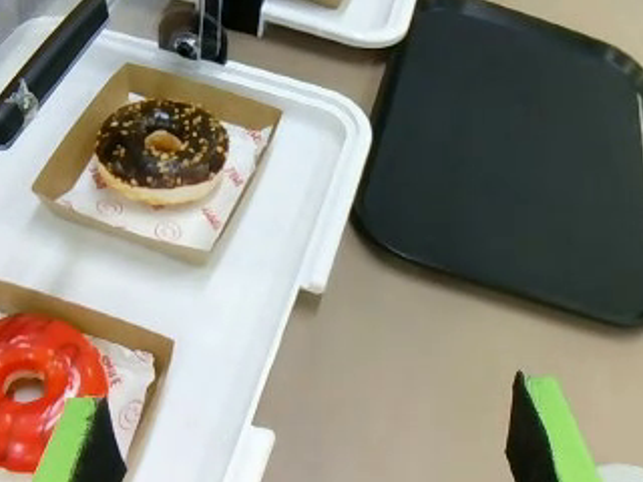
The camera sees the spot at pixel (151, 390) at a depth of 0.399 m.
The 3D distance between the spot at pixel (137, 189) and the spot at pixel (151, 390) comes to 0.139 m.
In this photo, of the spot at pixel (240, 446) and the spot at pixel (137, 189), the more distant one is the spot at pixel (137, 189).
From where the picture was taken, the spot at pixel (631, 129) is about 0.642 m away.
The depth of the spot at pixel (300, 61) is 0.612 m.
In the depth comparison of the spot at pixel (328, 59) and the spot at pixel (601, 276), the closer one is the spot at pixel (601, 276).
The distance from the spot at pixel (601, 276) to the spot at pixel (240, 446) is 0.307 m.
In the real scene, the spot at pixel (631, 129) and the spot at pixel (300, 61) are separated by 0.318 m, point to point.
